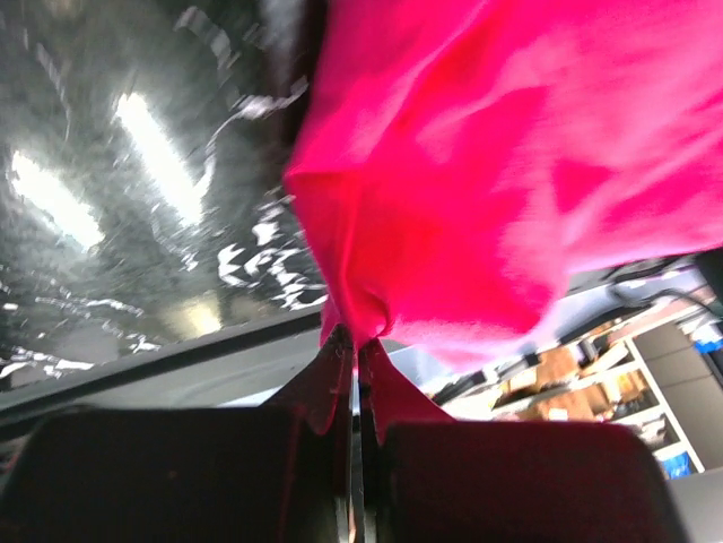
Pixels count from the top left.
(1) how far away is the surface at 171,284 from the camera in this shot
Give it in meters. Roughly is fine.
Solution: The camera is 0.18 m from the surface at 171,284.
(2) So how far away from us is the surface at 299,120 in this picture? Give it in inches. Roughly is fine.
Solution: Maybe 5 in.
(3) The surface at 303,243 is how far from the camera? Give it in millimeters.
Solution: Around 182 mm.
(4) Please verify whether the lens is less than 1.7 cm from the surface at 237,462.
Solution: Nope.
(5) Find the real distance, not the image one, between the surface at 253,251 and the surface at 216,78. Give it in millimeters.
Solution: roughly 83 mm
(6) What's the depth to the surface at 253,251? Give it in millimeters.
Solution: It's 174 mm away.
